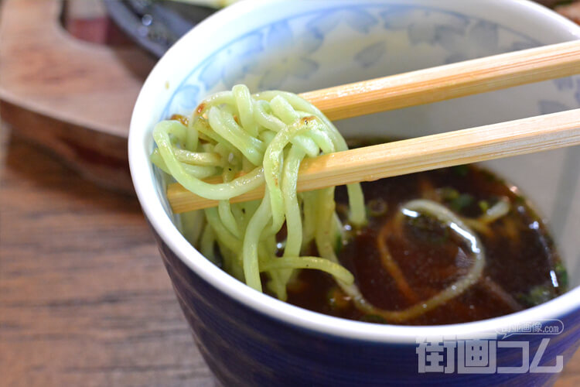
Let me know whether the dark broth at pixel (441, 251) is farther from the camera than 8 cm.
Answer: Yes
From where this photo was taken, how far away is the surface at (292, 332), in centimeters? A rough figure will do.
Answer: Around 9 cm.
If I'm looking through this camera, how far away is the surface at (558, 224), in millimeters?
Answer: 137 mm, roughly.
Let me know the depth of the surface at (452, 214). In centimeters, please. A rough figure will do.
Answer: About 15 cm from the camera.
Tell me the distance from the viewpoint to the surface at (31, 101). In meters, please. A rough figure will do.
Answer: About 0.18 m.
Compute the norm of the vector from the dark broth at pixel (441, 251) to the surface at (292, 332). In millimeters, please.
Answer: Just about 53 mm.
